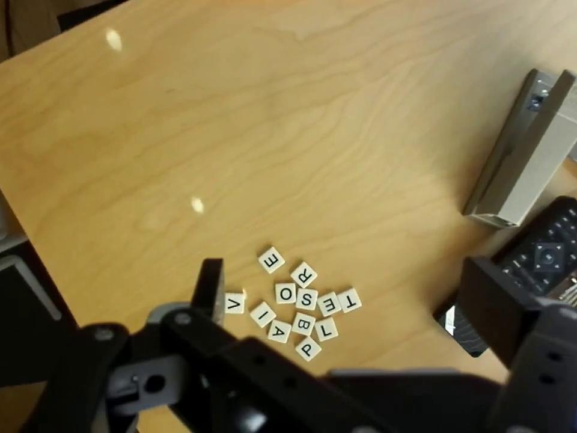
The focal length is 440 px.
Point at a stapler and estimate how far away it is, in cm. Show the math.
Position in the image: (535, 150)
Endpoints: (498, 227), (573, 73)
Size in pixels = sqrt((573 - 498)**2 + (227 - 73)**2) = 171 px
Real size ~ 13.5 cm
Depth = focal length * real size / size in pixels = 440 * 13.5 / 171 = 34.7 cm
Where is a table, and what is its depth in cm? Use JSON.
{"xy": [144, 150], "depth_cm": 39.0}
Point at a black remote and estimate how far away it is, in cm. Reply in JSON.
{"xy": [547, 256], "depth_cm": 38.4}
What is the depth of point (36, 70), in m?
0.375
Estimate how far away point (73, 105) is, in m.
0.381
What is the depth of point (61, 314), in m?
1.129
